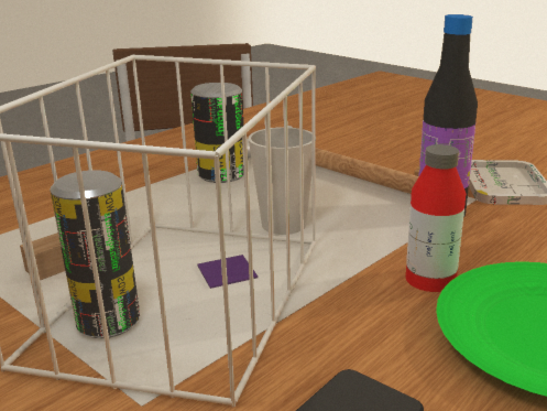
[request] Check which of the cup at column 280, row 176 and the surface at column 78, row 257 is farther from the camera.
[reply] cup at column 280, row 176
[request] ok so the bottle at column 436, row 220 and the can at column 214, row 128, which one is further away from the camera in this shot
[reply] can
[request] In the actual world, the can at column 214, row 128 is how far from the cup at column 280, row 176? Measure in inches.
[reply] 7.2
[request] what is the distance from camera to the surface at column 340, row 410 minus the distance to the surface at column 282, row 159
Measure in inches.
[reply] -8.8
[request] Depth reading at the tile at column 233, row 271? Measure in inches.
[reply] 25.2
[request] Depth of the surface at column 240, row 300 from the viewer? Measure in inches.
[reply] 23.4
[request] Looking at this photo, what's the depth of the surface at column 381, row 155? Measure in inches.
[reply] 37.3
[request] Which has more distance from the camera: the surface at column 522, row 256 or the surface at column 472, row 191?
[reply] surface at column 472, row 191
